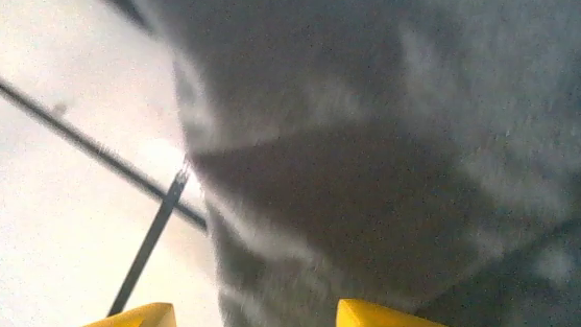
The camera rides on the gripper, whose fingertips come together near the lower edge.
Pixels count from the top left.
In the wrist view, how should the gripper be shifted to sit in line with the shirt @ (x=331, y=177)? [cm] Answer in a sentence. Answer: In the wrist camera view, aligning the jaws with the shirt @ (x=331, y=177) takes a move of 1.9cm to the right and 2.4cm up.
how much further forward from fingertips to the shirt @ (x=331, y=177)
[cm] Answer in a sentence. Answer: The axial distance from the jaws to the shirt @ (x=331, y=177) is 2.6cm.
